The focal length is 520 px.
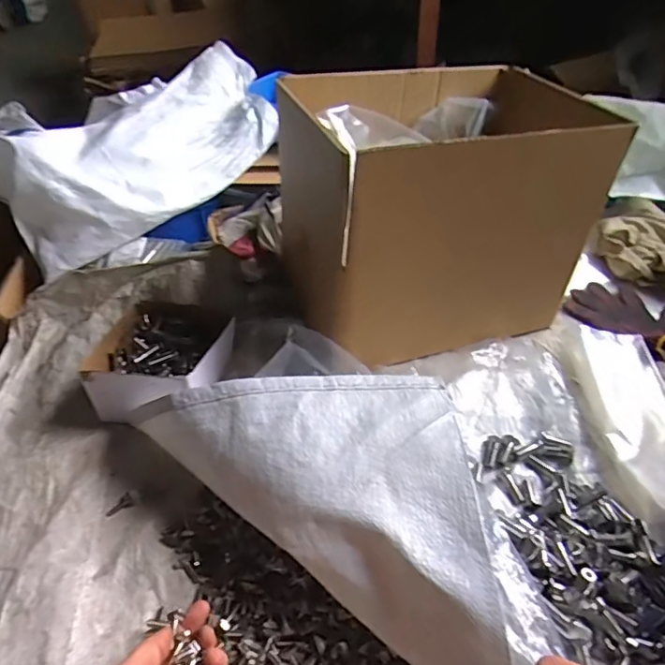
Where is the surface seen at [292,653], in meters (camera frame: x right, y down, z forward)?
(-0.033, 0.269, 0.436)

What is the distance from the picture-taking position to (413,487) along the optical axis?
0.43 m

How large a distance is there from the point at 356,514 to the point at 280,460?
0.08 m

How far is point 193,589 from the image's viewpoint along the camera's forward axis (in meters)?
0.47

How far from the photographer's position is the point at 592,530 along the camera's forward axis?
500 mm

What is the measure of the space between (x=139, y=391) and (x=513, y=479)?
1.394 feet

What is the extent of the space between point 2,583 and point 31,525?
0.192 ft

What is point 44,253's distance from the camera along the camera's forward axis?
786 mm

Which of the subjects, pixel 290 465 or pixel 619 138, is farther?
pixel 619 138

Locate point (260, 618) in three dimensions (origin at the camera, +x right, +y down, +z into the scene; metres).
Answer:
(-0.062, 0.248, 0.451)

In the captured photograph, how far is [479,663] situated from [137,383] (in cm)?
42.1

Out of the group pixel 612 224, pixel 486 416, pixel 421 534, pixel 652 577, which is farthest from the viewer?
pixel 612 224

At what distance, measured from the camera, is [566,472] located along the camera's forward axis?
0.56 meters

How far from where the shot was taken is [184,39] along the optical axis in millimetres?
2121

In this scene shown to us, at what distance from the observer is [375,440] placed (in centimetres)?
45.2

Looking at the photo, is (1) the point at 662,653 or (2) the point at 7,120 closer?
(1) the point at 662,653

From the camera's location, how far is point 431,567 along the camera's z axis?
38.9 cm

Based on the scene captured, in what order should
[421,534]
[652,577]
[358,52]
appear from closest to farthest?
1. [421,534]
2. [652,577]
3. [358,52]

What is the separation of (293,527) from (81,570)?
22.1cm

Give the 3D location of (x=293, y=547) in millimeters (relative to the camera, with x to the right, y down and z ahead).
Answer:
(-32, 175, 424)

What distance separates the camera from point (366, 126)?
617 millimetres

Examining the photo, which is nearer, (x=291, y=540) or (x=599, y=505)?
(x=291, y=540)

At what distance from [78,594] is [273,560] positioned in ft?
0.57
